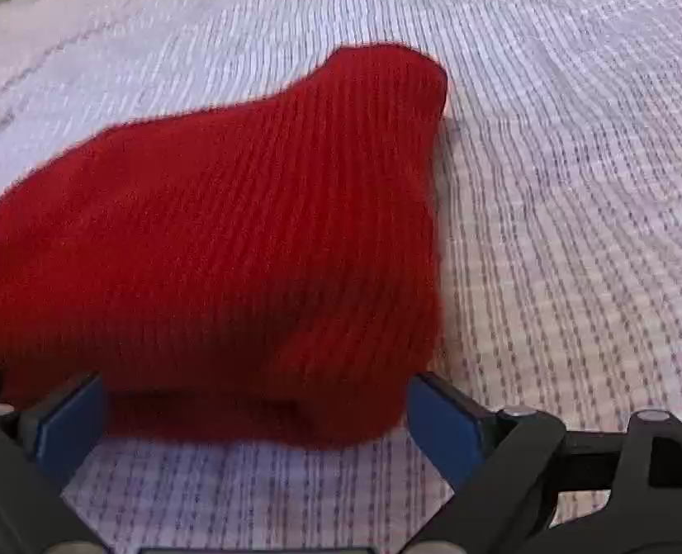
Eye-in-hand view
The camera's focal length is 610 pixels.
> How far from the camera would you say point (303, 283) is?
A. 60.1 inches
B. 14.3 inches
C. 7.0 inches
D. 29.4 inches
C
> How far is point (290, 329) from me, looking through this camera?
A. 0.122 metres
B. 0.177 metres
B
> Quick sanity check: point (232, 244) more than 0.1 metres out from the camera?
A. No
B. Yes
B
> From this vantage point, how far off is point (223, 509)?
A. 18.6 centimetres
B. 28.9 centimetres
A
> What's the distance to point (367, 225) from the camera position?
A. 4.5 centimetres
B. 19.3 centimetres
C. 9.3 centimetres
B
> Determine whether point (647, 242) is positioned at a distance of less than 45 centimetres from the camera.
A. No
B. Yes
B
